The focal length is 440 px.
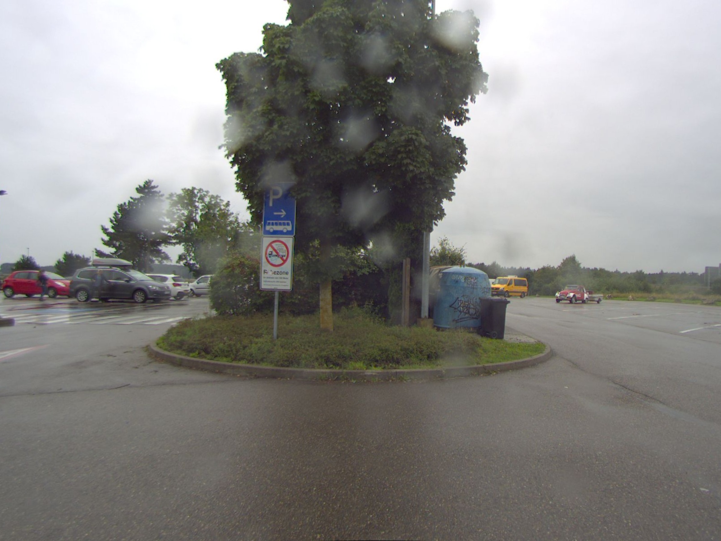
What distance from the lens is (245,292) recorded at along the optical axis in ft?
39.3

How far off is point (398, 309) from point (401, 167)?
549 centimetres

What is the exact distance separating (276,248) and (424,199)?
270 cm

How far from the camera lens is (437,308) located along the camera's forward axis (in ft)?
37.5

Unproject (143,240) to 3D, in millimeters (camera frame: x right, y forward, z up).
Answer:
(-28860, 60258, 3847)

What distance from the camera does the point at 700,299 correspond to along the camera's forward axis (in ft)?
147

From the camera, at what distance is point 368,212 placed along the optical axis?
7.67 metres

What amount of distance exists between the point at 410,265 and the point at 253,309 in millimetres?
4287

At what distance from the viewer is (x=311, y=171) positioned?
7298 millimetres

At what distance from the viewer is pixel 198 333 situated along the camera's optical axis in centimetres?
801

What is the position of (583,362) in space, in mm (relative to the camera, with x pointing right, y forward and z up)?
(4037, 7863, -1591)

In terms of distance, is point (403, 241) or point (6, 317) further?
point (6, 317)

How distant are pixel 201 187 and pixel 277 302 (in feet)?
190

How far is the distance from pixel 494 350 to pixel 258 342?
4.26m

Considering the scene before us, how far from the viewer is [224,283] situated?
38.6 feet

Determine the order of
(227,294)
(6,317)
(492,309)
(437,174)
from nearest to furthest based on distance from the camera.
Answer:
(437,174) → (492,309) → (227,294) → (6,317)

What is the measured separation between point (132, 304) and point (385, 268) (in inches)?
597

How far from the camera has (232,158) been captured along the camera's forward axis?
308 inches

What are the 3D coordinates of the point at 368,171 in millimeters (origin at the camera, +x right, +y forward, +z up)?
(164, 8579, 1844)

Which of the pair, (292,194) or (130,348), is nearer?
(292,194)

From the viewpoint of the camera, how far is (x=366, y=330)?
841 centimetres

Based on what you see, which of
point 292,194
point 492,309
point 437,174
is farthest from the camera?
point 492,309

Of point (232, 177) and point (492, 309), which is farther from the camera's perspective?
point (492, 309)
